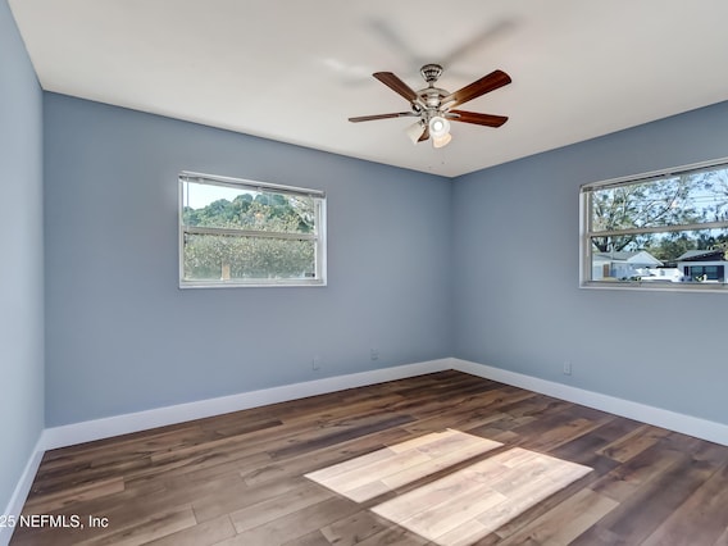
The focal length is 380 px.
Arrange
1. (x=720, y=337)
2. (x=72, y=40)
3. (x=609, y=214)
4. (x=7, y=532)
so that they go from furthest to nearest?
(x=609, y=214) > (x=720, y=337) > (x=72, y=40) > (x=7, y=532)

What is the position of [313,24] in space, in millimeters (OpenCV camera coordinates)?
(-259, -1288, 1977)

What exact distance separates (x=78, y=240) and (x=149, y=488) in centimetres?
182

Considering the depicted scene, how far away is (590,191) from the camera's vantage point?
3.55 m

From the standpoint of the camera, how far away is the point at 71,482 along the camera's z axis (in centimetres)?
232

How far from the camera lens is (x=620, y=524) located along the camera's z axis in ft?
6.00

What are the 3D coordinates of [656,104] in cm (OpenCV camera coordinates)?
(220, -126, 274)

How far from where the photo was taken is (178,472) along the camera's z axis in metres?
2.43

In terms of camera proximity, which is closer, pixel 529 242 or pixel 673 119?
pixel 673 119

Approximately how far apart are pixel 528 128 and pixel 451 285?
225cm

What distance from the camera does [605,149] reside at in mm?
3376

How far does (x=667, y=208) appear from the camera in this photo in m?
3.07

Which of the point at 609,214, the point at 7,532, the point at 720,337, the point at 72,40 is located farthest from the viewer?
the point at 609,214

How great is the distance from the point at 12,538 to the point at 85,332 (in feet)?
4.51

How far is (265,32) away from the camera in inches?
80.9

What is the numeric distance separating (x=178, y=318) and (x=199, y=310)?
167 mm

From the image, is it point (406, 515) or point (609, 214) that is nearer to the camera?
point (406, 515)

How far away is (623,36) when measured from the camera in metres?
1.98

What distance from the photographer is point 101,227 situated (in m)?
2.94

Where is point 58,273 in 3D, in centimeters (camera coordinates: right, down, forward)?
(-218, 1, 280)

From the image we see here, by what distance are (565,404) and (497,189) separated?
95.0 inches

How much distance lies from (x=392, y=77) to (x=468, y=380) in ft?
11.5
